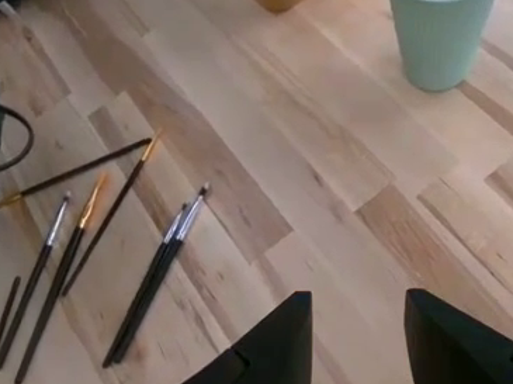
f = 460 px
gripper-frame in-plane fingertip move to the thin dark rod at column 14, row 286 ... left 10.6 in; down 4.8 in
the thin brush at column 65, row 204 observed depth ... 15.8 in
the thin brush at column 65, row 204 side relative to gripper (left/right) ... left
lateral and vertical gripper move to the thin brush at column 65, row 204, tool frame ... left 9.4 in; down 2.6 in
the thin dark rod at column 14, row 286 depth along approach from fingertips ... 9.5 in
